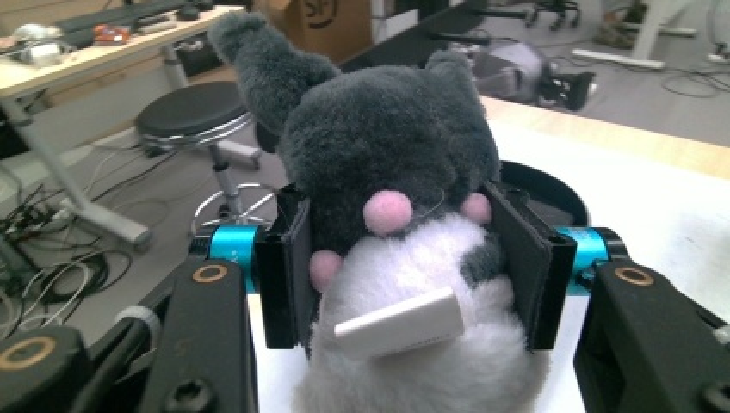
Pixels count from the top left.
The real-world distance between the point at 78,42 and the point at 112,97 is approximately 17.6 in.
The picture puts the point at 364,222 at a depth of 3.6 in.
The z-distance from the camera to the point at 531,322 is 3.2 in.
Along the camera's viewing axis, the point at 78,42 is 41.4 in out.
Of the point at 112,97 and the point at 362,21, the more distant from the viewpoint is the point at 362,21.
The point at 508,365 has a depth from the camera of 3.1 in.
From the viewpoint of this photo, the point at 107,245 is 53.4 in away.
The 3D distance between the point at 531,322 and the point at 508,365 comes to 0.4 in.
